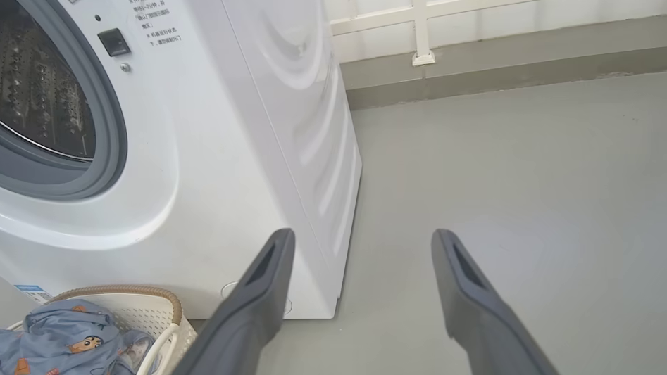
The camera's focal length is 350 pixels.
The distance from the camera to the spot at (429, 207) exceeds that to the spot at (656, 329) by 0.275 m.
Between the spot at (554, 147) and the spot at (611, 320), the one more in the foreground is the spot at (611, 320).
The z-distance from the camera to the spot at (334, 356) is 0.499 m.
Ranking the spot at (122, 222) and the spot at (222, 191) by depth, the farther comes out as the spot at (122, 222).
